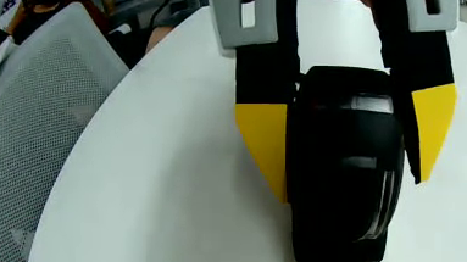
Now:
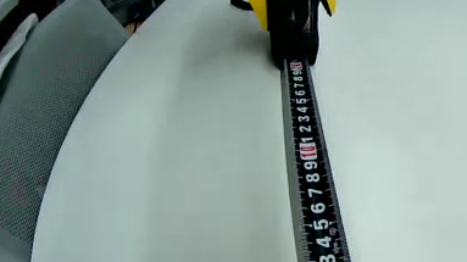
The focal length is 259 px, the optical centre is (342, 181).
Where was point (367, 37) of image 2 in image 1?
[455, 182]
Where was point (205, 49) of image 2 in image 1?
[195, 160]
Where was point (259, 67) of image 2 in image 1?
[273, 250]
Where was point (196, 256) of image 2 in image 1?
out of view
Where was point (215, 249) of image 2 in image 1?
out of view
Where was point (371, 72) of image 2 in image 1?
out of view
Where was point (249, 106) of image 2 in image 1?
out of view
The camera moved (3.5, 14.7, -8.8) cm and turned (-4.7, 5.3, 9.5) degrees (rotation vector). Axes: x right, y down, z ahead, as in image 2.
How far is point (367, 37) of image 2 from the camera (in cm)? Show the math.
Same point in image 1: (455, 182)
Lens distortion: too large to triangulate
Estimated depth ≈ 27.6 cm
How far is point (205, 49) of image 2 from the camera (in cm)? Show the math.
Same point in image 1: (195, 160)
Lens distortion: too large to triangulate
Estimated depth ≈ 24.7 cm
